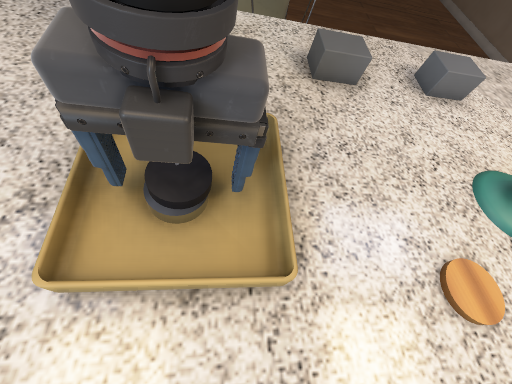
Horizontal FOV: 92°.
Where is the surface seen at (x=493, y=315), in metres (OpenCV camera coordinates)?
(0.240, 0.125, 0.251)

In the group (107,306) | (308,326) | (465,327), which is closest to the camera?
(107,306)

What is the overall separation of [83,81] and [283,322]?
22.1cm

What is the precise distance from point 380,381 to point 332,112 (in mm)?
325

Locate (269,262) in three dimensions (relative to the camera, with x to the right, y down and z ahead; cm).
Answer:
(1.3, 6.7, 23.7)

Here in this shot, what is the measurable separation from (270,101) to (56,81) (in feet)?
0.916

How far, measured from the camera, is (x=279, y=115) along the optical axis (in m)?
0.348

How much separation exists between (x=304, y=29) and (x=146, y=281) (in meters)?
0.519

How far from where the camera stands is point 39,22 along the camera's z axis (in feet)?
1.137

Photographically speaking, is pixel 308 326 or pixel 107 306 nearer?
pixel 107 306

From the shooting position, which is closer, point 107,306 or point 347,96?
point 107,306

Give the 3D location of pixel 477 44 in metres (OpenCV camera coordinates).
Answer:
(2.723, -1.813, 3.051)

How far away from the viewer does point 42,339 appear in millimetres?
180

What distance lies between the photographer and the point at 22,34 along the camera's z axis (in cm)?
32.9

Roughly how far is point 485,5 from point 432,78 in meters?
4.105

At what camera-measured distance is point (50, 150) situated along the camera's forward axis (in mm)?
254

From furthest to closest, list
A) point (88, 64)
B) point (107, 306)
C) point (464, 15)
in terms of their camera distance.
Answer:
1. point (464, 15)
2. point (107, 306)
3. point (88, 64)

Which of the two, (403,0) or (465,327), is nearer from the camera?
(465,327)

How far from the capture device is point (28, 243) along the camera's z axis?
0.209 metres

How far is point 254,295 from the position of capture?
223 mm

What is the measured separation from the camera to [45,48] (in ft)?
0.361

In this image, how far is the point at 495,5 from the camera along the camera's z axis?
2893 millimetres

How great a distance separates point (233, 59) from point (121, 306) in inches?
7.89
